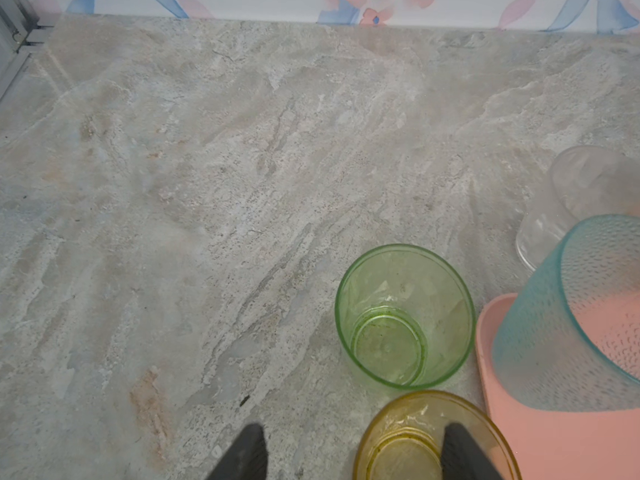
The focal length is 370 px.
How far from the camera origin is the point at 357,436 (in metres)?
0.239

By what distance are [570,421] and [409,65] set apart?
13.65 inches

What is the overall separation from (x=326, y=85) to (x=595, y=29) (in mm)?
384

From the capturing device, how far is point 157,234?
313mm

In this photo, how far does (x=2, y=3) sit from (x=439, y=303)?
0.568 m

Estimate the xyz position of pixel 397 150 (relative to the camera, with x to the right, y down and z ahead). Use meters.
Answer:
(0.075, -0.080, 0.348)

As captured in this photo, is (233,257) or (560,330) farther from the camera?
(233,257)

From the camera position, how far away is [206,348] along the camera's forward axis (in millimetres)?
269

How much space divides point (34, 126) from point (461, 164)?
398 mm

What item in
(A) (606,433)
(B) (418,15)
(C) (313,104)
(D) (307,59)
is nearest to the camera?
(A) (606,433)

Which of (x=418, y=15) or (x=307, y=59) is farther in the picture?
(x=418, y=15)

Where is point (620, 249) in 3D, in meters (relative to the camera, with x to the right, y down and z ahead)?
(0.145, 0.004, 0.167)

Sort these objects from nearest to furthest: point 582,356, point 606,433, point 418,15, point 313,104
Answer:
point 582,356
point 606,433
point 313,104
point 418,15

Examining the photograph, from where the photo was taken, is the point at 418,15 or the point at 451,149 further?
the point at 418,15

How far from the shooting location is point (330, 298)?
28.3 centimetres

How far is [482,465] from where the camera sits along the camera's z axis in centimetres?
7.5

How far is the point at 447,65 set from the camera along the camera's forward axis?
405mm

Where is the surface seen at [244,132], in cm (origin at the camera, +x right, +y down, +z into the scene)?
(-7.0, -9.6, 36.4)

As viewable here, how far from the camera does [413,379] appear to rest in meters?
0.247

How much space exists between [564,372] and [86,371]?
283mm

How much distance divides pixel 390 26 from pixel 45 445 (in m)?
0.498

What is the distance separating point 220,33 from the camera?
43.7 centimetres

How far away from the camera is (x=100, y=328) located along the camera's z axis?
0.279 metres
